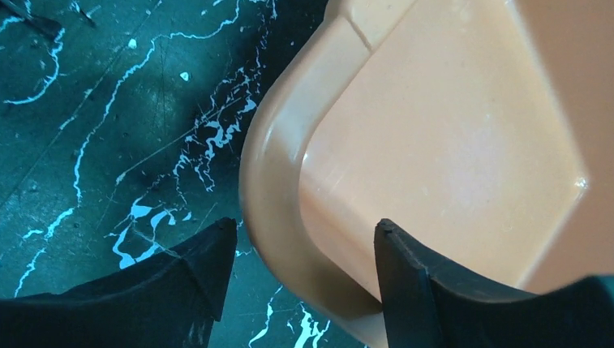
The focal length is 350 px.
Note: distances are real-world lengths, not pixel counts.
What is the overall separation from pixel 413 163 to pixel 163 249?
0.584 feet

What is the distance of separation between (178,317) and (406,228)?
0.21 meters

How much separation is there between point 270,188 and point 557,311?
9.0 cm

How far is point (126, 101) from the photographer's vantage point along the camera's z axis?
175mm

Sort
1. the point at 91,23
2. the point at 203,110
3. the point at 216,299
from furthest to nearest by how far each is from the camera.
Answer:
the point at 203,110 → the point at 91,23 → the point at 216,299

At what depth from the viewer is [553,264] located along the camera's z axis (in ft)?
1.13

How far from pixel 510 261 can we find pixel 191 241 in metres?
0.34

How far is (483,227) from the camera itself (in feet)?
1.02

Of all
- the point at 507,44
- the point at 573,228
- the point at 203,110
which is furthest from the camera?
the point at 573,228

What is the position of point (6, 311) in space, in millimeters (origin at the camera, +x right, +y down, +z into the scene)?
(-37, 17, 44)

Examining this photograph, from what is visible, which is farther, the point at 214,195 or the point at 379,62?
the point at 379,62

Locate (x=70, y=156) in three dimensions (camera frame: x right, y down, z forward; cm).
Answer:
(-11.2, -0.8, 16.9)

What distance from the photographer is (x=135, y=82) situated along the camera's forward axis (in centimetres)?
17.5

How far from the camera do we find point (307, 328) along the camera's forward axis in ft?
0.82

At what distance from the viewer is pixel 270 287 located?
231mm

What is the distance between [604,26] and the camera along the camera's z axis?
24.8 centimetres

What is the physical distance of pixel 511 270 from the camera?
342mm

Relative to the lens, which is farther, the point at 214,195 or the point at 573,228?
the point at 573,228

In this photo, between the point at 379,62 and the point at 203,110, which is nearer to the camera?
the point at 203,110

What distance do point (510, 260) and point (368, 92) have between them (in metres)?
0.24

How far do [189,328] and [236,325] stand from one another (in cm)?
14.0

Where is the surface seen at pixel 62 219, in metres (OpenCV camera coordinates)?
(-0.118, 0.022, 0.172)

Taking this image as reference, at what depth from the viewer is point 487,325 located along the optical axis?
0.05 meters
